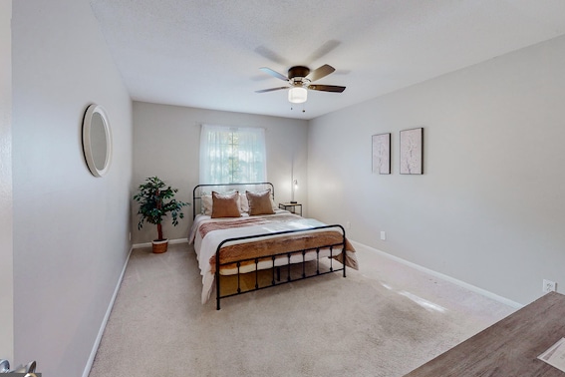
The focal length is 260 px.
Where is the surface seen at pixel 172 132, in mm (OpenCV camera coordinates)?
(-1956, -1021, 4845)

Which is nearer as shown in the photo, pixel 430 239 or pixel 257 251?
pixel 257 251

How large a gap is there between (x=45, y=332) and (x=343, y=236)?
2719 mm

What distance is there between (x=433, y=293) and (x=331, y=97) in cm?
303

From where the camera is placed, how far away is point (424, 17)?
6.44 feet

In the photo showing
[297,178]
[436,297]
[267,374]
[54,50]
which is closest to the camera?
[54,50]

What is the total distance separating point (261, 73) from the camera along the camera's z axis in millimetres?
3185

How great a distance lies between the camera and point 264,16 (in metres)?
2.03

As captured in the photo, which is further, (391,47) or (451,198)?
(451,198)

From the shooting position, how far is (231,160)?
17.3 feet

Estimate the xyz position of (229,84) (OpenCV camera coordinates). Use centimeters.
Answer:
(-70, -142, 358)

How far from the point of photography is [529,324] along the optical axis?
3.18 feet

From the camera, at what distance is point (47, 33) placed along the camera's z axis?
128cm

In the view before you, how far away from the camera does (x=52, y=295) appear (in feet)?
4.34

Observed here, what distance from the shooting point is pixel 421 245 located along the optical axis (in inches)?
137

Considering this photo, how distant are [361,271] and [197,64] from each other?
3228mm

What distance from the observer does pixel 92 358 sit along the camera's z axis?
77.9 inches

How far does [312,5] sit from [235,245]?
2.21 meters

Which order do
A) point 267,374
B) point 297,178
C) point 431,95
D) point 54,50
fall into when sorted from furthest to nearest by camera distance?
point 297,178 → point 431,95 → point 267,374 → point 54,50

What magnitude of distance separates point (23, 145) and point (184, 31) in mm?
1717

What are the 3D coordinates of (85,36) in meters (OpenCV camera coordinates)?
(-1.34, -1.04, 1.86)

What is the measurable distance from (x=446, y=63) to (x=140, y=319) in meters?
4.04

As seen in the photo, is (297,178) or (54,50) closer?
(54,50)
